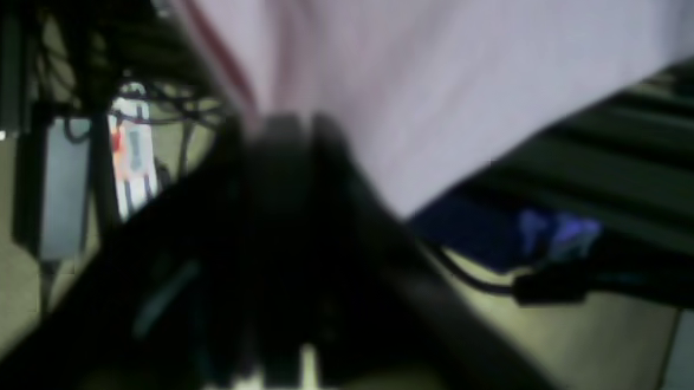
Prompt: What's the z-distance of the surface at 62,187 from the camera? (in cm)
Response: 90.8cm.

Prompt: Please tell me the depth of the surface at 620,283 as seen from the camera. (in cm)
Response: 38.8cm.

Prompt: Given the surface at 141,75 and the surface at 662,156, return the one farther from the camera.
Response: The surface at 141,75.

